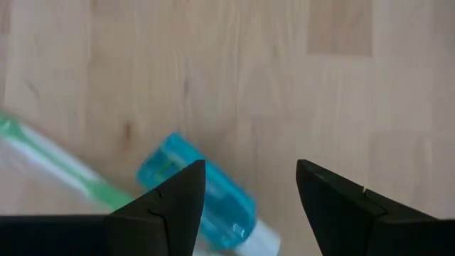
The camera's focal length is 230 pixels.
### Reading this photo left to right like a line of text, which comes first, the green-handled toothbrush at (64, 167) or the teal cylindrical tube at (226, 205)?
the green-handled toothbrush

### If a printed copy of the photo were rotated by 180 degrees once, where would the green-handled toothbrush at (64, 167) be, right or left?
right

